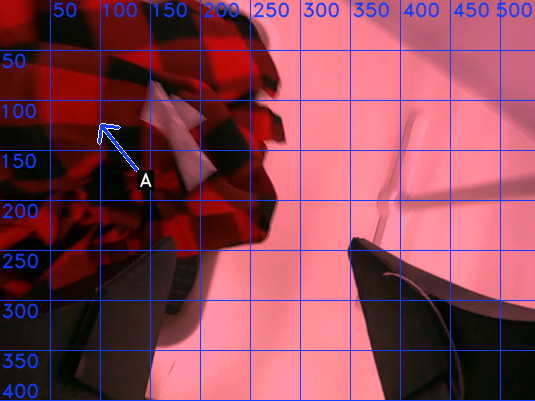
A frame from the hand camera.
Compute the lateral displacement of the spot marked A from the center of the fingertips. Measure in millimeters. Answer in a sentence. The off-center distance of the spot marked A from the gripper centerline is 112 mm to the left.
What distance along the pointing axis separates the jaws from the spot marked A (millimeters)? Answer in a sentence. Ignoring sideways offset, the spot marked A is ahead of the fingertips along the tool axis by 98 mm.
